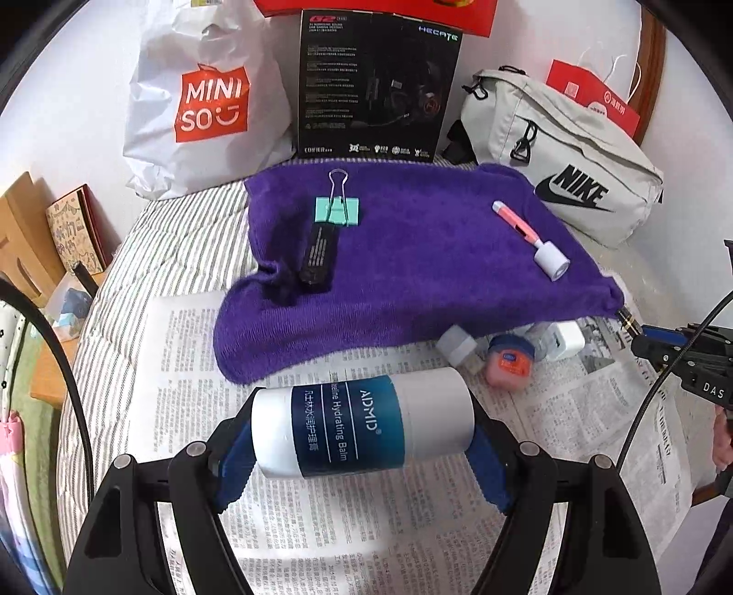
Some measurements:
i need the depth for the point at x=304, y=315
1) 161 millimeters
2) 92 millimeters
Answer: 1
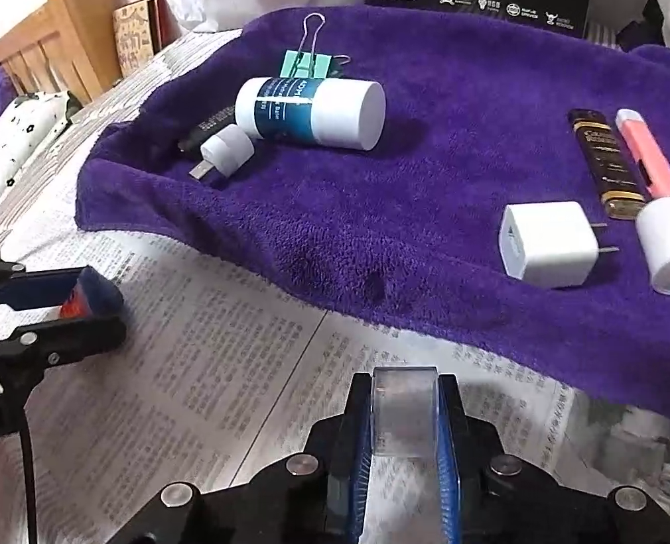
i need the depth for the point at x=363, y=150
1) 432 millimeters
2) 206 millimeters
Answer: 2
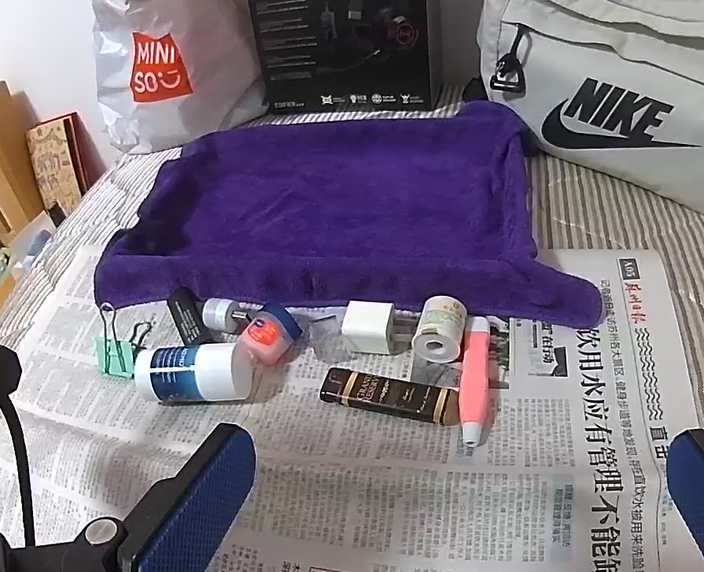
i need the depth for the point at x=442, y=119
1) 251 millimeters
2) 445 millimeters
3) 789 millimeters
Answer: 2
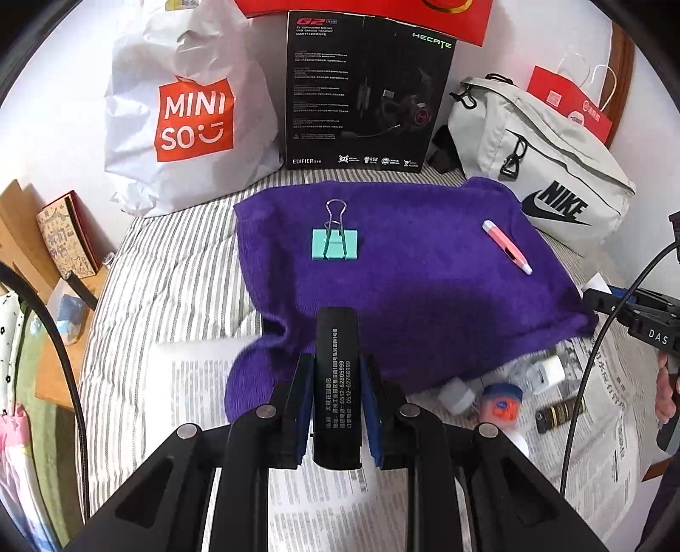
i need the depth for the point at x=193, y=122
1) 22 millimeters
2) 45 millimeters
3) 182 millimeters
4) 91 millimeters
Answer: 3
